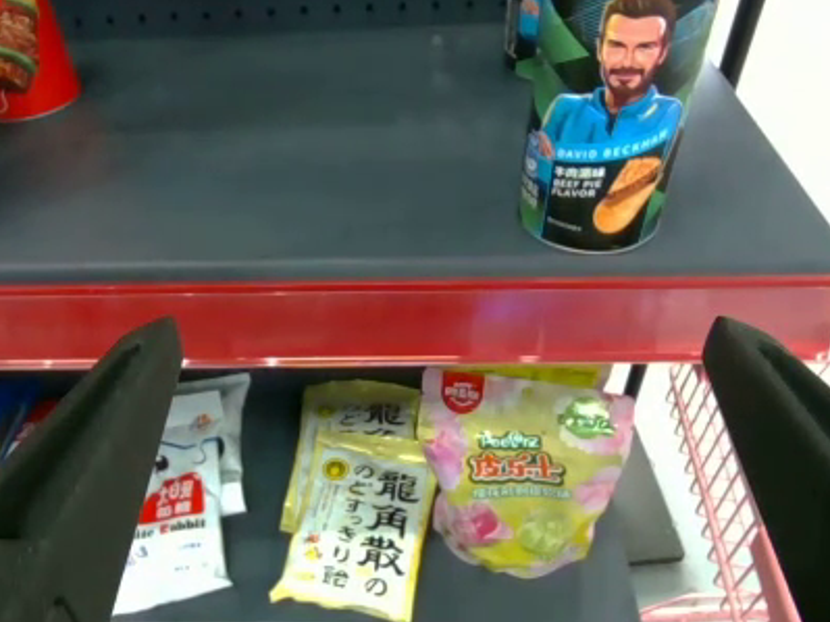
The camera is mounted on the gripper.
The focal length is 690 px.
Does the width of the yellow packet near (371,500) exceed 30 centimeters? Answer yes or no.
No
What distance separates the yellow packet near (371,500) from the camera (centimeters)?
Around 71.0 centimeters
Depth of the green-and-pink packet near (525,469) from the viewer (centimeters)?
Around 60.7 centimeters
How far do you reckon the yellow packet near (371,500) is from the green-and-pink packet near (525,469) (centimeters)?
Around 17.9 centimeters
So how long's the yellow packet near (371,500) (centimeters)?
Around 18.4 centimeters
